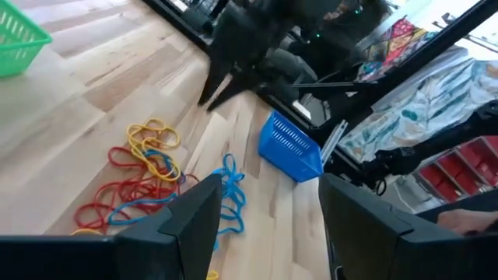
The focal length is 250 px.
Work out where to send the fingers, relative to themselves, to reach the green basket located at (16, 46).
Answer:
That's 0.250 meters to the left, 0.060 meters up and 0.176 meters forward.
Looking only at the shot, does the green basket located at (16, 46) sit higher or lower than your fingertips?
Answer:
The green basket located at (16, 46) is higher in the shot.
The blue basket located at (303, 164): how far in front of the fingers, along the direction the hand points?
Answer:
Close to 0.382 meters.
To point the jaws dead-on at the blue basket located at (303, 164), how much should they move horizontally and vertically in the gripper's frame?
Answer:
In the gripper's own frame, pointing the fingers straight at the blue basket located at (303, 164) calls for a shift of 0.099 meters to the right and 0.168 meters down.
